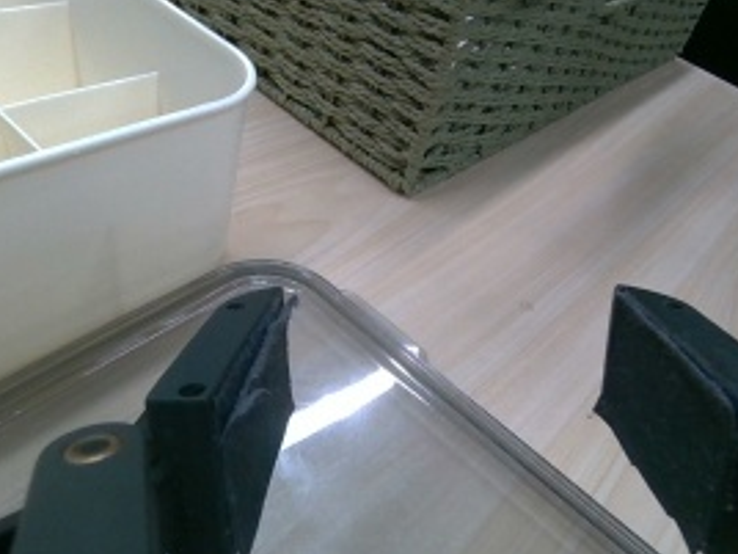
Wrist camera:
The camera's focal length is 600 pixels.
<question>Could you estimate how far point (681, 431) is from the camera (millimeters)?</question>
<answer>79 mm</answer>
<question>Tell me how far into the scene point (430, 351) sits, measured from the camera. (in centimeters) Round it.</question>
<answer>23 cm</answer>
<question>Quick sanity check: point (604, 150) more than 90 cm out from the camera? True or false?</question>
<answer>false</answer>
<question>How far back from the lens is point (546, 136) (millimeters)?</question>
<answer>363 mm</answer>
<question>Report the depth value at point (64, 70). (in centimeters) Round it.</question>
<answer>27 cm</answer>
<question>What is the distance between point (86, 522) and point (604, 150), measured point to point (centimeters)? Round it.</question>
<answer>37 cm</answer>
